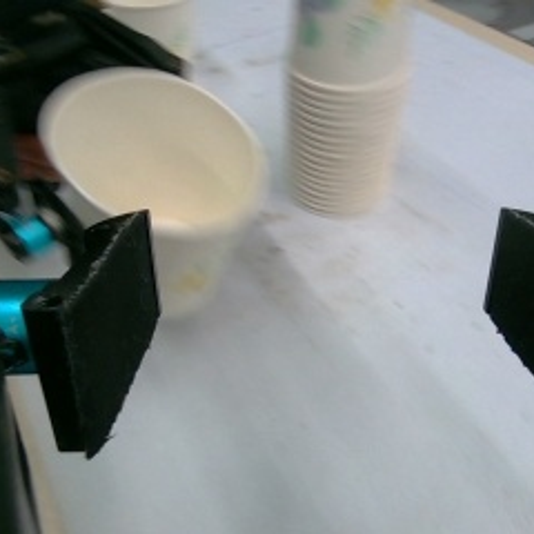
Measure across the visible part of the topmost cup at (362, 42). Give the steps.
Real size ≈ 6.0 cm
Edge pixels: (292, 42), (406, 42)
Size in pixels = 406 - 292 = 114 px
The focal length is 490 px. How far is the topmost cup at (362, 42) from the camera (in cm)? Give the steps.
Distance from the camera = focal length × real size / size in pixels = 490 × 6.0 / 114 = 25.8 cm
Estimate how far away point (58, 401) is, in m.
0.07
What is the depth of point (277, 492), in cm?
21.3
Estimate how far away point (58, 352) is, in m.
0.07
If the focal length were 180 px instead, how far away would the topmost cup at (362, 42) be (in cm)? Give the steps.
Distance from the camera = focal length × real size / size in pixels = 180 × 6.0 / 114 = 9.5 cm
